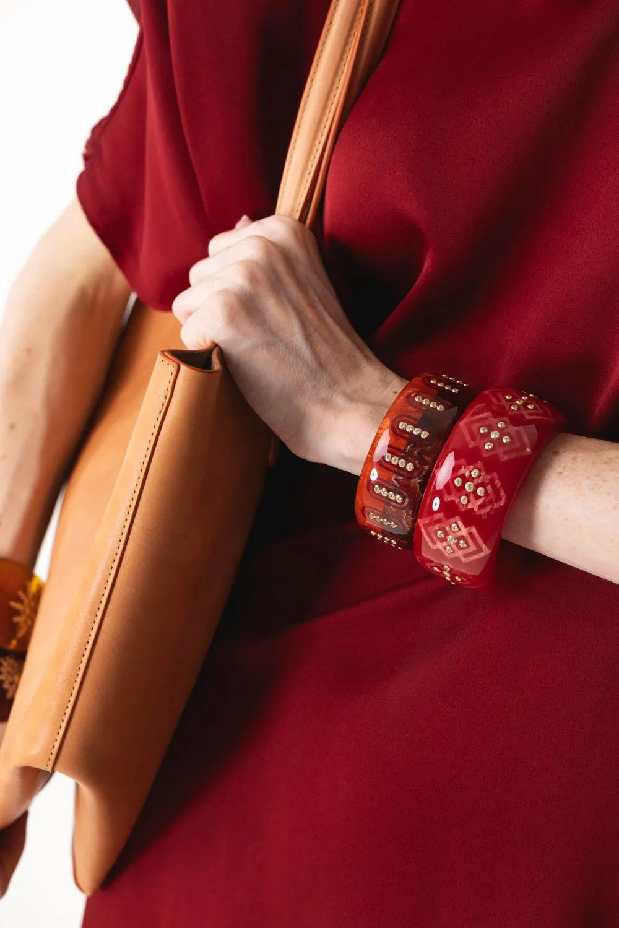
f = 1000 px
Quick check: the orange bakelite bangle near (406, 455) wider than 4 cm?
No
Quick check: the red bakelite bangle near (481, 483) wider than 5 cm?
No
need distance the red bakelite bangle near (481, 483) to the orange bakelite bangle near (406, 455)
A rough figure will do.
Somewhere around 4 cm.
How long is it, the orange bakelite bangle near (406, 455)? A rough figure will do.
Around 8 cm, longest side.
